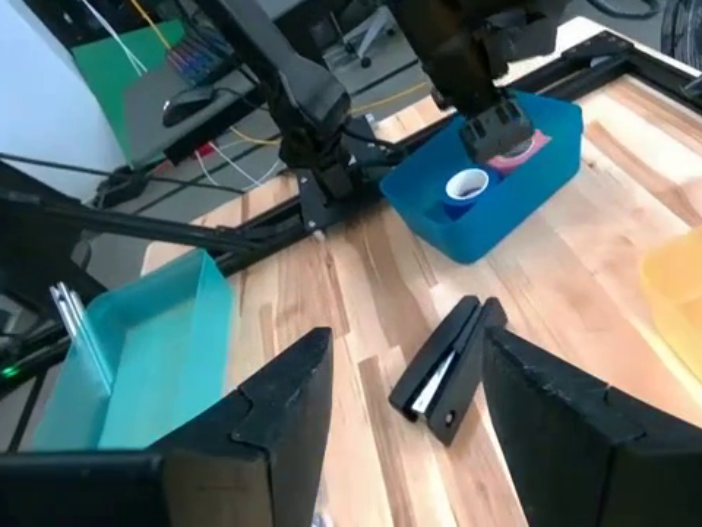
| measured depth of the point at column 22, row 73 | 289.3 cm |
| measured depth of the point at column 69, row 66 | 304.1 cm |
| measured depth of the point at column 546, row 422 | 7.5 cm |
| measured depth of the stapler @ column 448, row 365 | 37.7 cm |
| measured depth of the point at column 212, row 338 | 52.4 cm |
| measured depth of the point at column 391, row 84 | 282.6 cm |
